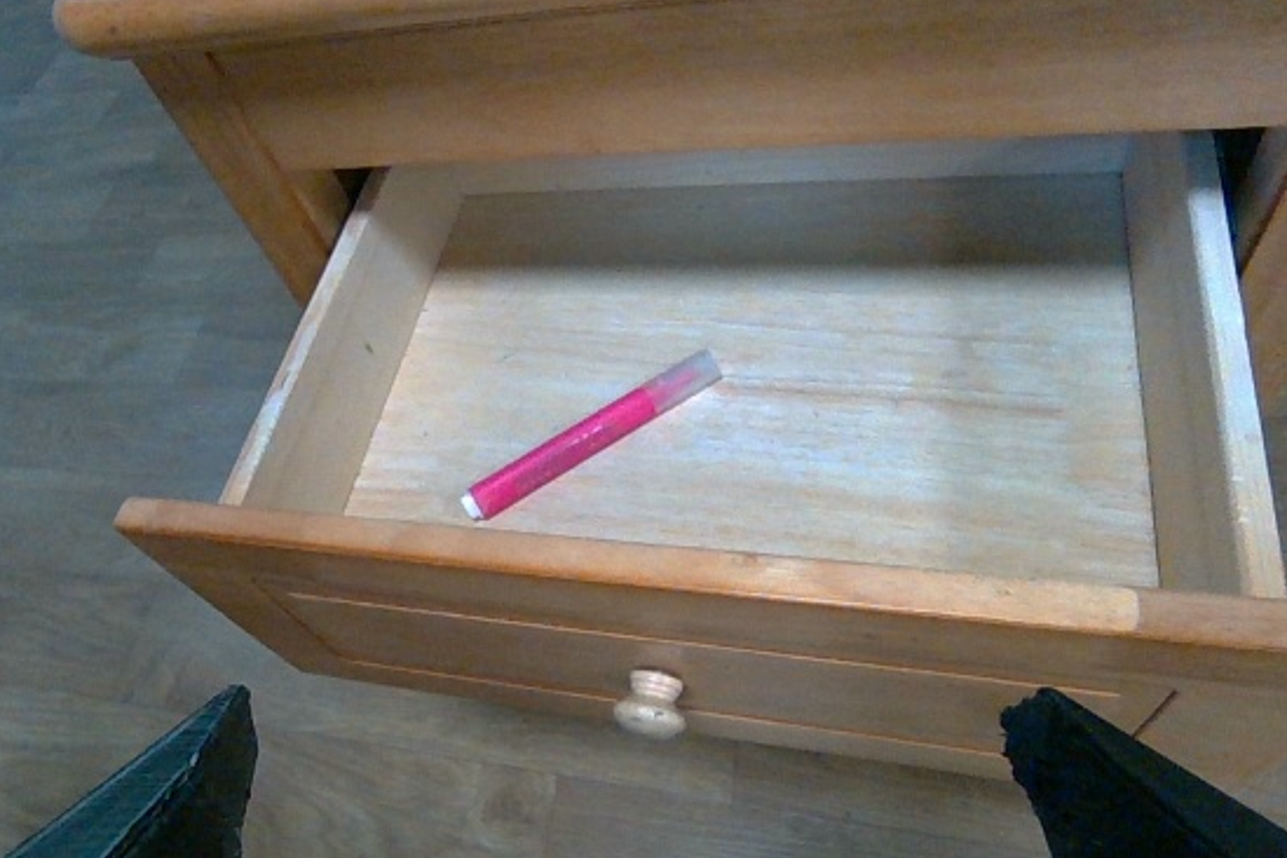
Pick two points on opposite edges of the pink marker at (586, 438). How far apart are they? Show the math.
Physical size ≈ 12.8 cm
Edge pixels: (464, 513), (715, 361)
Apparent size = sqrt((715 - 464)^2 + (513 - 361)^2) = 293 px
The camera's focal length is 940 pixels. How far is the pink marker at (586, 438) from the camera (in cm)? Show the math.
Distance = focal length * physical size / apparent size = 940 * 12.8 / 293 = 41.1 cm
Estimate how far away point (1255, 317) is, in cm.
34.9
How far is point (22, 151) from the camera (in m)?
1.253
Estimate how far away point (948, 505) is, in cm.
35.9
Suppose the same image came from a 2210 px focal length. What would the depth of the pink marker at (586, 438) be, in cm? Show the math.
Distance = focal length * physical size / apparent size = 2210 * 12.8 / 293 = 96.5 cm
